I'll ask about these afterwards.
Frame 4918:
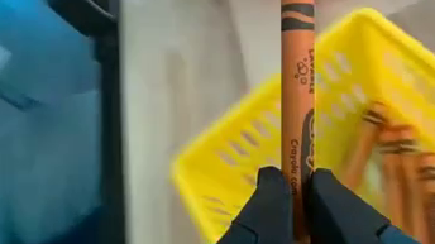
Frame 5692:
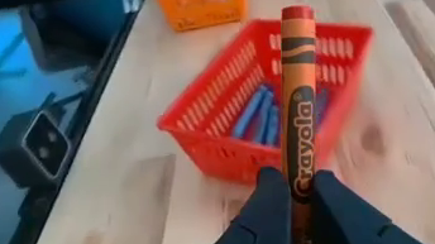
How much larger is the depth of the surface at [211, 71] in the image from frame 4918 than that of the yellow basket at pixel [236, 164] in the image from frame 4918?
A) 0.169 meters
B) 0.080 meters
B) 0.080 meters
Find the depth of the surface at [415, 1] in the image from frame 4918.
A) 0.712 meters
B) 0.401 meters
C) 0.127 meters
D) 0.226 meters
D) 0.226 meters
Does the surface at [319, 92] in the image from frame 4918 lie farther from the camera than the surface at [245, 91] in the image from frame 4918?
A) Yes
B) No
B) No
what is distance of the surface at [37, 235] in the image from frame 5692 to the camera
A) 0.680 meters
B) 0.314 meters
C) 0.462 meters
B) 0.314 meters
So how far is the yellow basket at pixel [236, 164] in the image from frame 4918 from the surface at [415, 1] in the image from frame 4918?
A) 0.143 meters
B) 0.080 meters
A) 0.143 meters
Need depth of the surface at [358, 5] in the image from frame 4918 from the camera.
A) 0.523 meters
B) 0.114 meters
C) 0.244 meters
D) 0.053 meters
C) 0.244 meters
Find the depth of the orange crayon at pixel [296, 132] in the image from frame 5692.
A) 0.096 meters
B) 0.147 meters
A) 0.096 meters
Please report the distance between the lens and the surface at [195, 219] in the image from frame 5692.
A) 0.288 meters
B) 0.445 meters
A) 0.288 meters
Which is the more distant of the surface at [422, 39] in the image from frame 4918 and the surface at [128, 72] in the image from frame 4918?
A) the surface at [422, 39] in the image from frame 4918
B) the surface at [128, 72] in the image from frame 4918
B) the surface at [128, 72] in the image from frame 4918
